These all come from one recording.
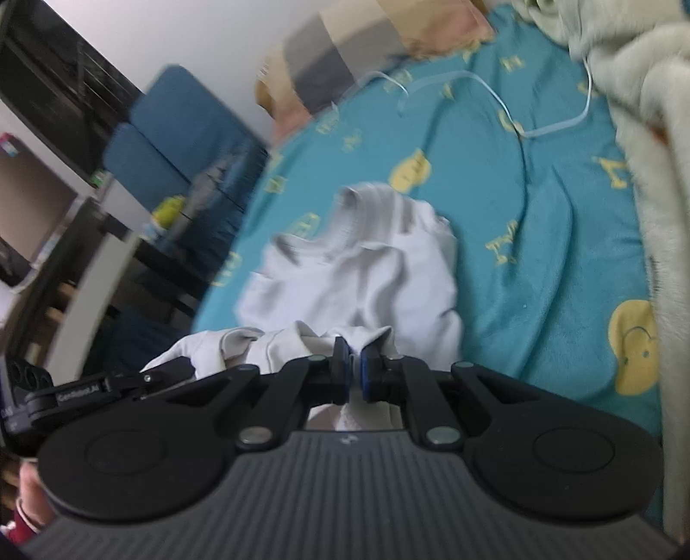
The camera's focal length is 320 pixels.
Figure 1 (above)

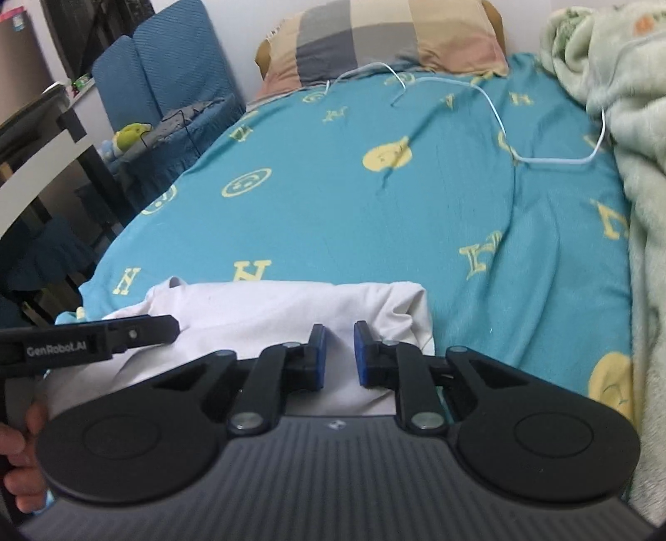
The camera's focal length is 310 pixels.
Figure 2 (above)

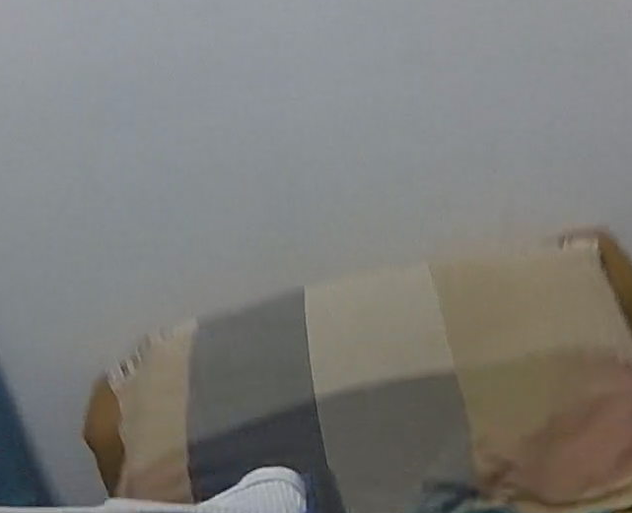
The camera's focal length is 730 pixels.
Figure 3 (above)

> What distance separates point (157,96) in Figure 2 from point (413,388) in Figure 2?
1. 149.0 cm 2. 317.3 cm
1. 149.0 cm
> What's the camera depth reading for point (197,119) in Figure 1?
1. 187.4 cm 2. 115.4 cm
2. 115.4 cm
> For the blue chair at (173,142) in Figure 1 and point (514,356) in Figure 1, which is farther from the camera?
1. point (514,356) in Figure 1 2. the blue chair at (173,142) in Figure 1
2. the blue chair at (173,142) in Figure 1
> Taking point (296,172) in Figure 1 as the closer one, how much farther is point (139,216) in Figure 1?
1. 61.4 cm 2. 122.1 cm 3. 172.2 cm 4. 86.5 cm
4. 86.5 cm
